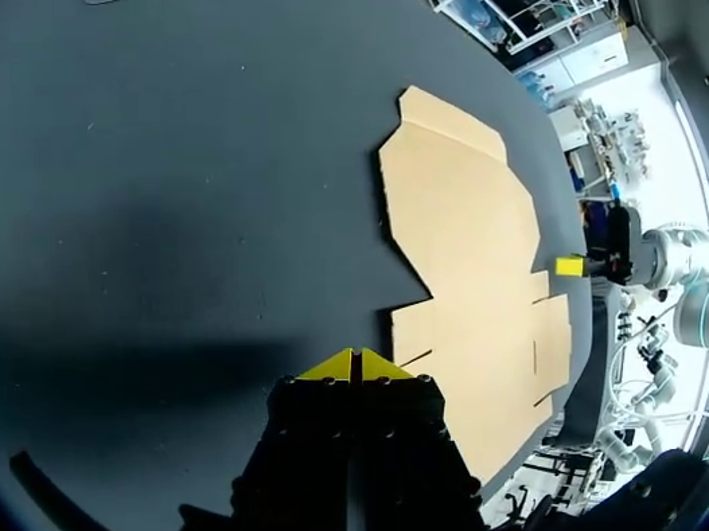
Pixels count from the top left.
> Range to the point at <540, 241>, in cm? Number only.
33.0
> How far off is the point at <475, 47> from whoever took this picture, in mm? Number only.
354
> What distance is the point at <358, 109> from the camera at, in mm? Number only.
178
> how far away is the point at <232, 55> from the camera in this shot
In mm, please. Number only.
130
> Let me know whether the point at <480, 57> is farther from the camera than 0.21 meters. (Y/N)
Y
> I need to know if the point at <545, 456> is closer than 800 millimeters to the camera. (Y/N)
N
